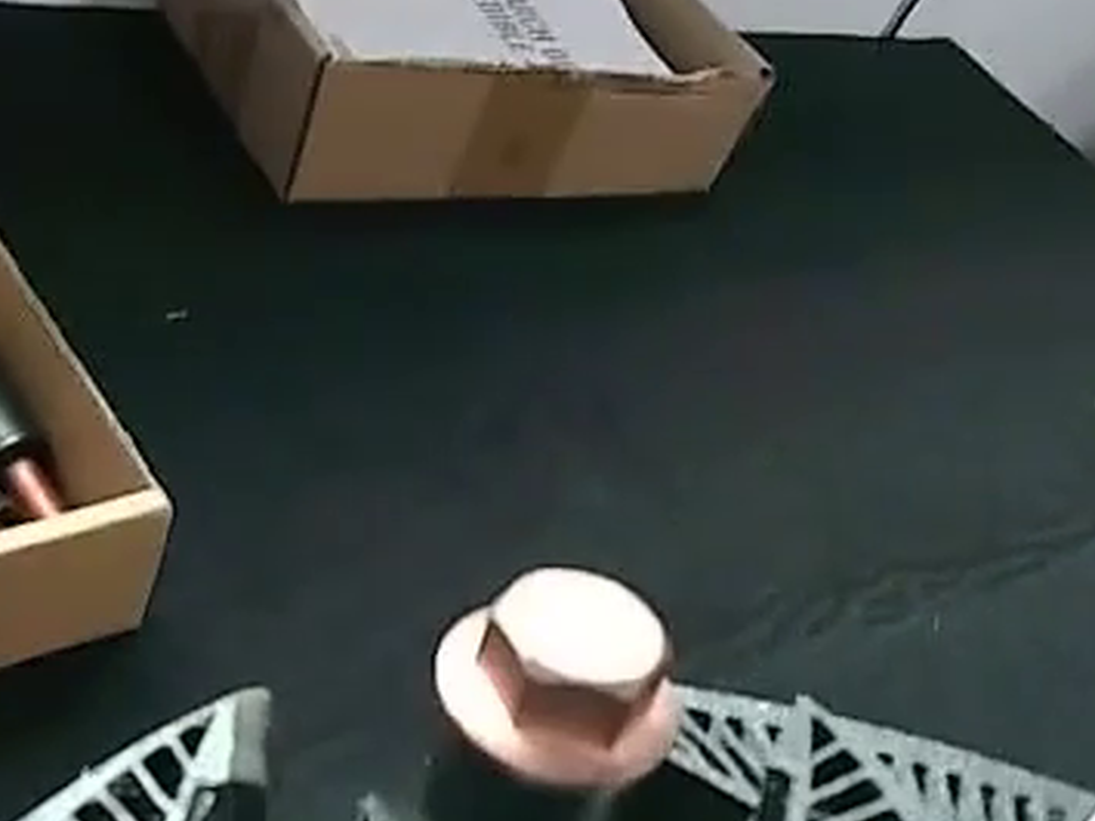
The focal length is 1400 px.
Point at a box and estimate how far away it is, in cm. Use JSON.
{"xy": [476, 121], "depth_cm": 52.1}
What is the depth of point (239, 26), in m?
0.517
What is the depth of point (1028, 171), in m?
0.731
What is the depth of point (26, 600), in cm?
32.7
